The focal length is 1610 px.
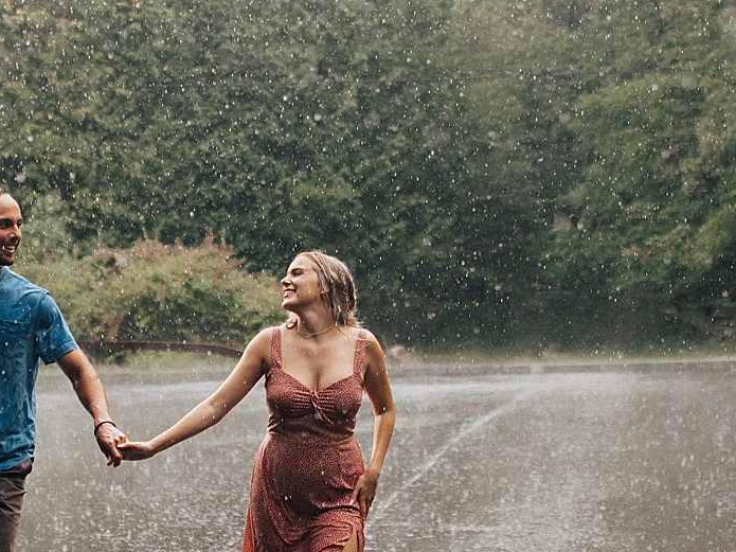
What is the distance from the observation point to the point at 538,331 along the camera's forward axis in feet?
184

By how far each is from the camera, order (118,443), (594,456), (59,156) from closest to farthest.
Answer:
(118,443) < (594,456) < (59,156)

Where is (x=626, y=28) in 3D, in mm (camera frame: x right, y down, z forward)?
(7867, -7599, 51921)

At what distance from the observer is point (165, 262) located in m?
34.3

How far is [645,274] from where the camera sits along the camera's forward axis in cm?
5177

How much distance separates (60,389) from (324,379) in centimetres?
1999

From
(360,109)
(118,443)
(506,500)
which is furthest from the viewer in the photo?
(360,109)

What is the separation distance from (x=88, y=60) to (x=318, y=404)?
39.9 meters

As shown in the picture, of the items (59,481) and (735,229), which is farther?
(735,229)

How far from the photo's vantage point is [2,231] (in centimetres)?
580

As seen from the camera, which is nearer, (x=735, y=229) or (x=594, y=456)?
(x=594, y=456)

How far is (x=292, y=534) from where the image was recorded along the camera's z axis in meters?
5.92

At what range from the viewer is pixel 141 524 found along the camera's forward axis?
443 inches

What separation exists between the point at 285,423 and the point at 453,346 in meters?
48.3

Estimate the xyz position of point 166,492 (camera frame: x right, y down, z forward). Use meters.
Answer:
(-1.65, 1.78, 13.17)

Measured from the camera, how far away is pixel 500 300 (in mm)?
55323

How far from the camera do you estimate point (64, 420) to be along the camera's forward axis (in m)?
19.3

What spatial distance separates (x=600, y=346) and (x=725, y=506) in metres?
43.1

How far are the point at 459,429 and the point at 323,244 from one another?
3105 centimetres

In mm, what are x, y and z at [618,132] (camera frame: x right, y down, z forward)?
(7577, -4322, 51156)

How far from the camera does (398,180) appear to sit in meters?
50.6

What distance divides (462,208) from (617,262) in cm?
523

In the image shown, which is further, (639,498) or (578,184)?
(578,184)
